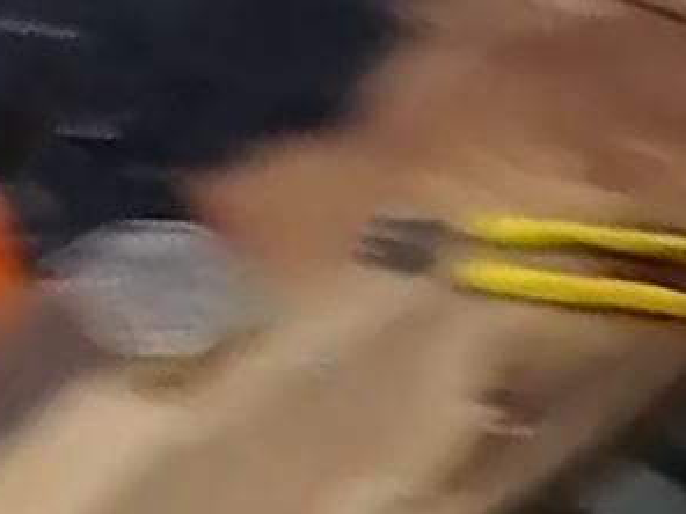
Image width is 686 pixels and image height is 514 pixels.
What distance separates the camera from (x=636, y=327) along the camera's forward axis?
684 mm

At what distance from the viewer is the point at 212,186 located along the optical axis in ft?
2.540

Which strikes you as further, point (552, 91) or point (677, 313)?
point (552, 91)

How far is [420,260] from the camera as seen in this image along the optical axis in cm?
71.4

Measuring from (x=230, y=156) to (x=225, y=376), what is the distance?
162mm

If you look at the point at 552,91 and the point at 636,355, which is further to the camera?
the point at 552,91

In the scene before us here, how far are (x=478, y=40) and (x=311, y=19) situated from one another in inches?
3.62

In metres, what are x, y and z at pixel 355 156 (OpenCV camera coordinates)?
(0.007, -0.050, 0.777)

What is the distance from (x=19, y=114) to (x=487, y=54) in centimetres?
25.0

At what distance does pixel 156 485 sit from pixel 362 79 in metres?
0.284

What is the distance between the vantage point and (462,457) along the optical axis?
24.60 inches

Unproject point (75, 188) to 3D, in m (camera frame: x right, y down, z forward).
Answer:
(-0.127, -0.032, 0.745)

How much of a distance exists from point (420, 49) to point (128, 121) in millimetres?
166

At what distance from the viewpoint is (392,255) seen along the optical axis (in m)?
0.723

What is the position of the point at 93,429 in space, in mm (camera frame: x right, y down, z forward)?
(-104, 72, 641)

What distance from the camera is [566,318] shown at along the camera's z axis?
691mm

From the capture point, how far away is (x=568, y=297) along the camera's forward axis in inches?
27.36

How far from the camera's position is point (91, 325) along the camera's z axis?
0.676 m

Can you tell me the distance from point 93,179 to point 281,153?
9.6 cm

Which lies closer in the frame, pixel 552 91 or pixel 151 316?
pixel 151 316

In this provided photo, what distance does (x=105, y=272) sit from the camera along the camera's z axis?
701 mm
